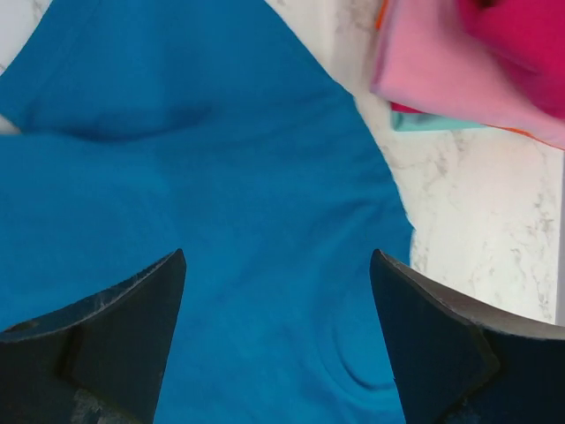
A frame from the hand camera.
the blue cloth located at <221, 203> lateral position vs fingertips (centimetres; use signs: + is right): -4.0
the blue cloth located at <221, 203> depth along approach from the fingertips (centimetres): 8.6
